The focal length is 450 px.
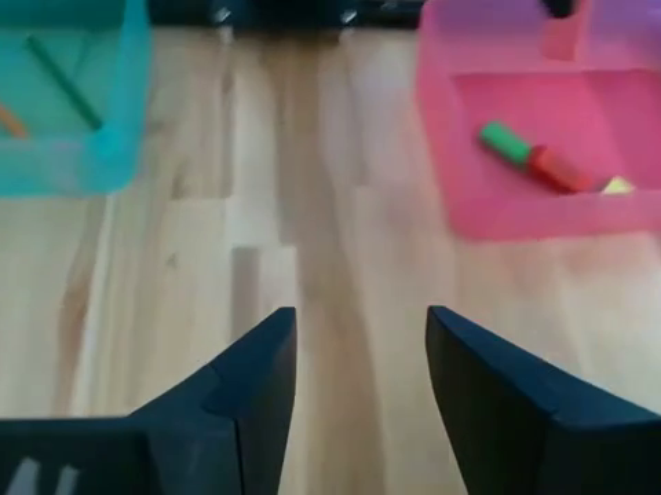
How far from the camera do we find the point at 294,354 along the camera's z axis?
94 mm

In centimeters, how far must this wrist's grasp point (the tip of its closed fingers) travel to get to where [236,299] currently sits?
18.9

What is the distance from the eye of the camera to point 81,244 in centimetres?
29.2

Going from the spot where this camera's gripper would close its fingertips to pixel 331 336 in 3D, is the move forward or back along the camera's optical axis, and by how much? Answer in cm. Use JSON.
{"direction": "forward", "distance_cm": 17.0}

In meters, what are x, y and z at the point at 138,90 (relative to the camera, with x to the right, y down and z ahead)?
(-0.144, -0.118, 0.331)

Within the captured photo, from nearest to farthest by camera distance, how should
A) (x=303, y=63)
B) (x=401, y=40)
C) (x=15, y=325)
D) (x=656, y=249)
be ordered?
(x=15, y=325) → (x=656, y=249) → (x=303, y=63) → (x=401, y=40)

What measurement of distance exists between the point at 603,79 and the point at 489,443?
452 mm

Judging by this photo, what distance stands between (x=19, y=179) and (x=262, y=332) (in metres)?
0.283

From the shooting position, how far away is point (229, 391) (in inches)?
2.52

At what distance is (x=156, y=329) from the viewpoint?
0.887 feet

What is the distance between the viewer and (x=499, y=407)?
0.072 metres

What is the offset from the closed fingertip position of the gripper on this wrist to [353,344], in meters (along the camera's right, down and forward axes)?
(0.004, 0.041, 0.169)

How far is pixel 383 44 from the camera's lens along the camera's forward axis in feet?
1.343

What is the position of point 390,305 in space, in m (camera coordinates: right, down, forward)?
(0.039, 0.038, 0.292)

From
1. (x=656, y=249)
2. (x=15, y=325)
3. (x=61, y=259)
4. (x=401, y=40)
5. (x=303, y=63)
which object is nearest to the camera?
(x=15, y=325)

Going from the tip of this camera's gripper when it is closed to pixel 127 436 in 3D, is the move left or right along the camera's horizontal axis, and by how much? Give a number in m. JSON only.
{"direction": "left", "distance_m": 0.025}

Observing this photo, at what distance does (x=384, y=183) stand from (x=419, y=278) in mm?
79

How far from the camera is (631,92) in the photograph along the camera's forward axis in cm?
41.0

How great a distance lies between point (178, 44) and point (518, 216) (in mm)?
314

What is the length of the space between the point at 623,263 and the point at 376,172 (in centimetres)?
19.1

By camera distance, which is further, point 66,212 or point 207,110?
point 207,110

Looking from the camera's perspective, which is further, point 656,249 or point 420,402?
point 656,249

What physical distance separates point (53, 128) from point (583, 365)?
407 millimetres

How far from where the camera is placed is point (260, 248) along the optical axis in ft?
0.992

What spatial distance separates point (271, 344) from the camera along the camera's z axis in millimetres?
81

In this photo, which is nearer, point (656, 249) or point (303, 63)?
point (656, 249)

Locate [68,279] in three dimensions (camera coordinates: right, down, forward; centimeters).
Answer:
(-16.6, 2.1, 27.9)
